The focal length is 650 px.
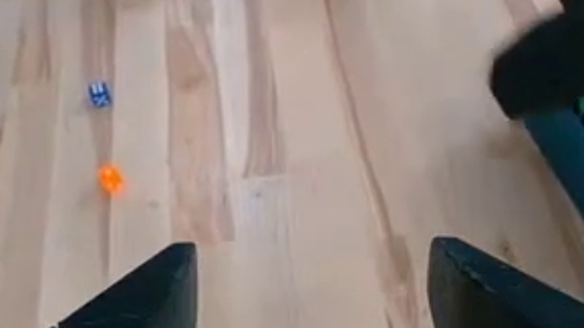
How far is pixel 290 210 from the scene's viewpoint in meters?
0.45

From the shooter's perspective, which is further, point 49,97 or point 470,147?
point 49,97

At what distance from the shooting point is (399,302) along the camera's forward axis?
40.7 cm

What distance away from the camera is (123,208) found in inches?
18.22

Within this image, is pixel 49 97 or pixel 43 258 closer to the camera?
pixel 43 258

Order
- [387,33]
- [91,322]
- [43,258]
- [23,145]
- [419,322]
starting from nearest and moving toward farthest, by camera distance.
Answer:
[91,322] < [419,322] < [43,258] < [23,145] < [387,33]

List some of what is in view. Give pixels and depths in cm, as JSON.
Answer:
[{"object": "tiny orange die", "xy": [109, 180], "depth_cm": 47.5}]

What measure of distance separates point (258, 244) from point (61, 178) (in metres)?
0.16

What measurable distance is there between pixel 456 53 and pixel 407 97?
0.06m

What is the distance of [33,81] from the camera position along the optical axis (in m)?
0.54

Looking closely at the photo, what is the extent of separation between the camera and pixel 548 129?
441 millimetres

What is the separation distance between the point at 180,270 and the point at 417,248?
352 mm

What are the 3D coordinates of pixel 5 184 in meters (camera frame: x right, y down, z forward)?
(-0.216, 0.015, 0.483)

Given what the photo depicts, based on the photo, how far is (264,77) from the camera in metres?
0.53

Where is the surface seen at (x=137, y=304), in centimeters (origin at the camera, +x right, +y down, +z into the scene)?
(-1.9, 1.7, 7.9)

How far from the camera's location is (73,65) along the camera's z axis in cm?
55.1

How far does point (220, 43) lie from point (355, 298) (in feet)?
0.83

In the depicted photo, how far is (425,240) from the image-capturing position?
0.43 meters
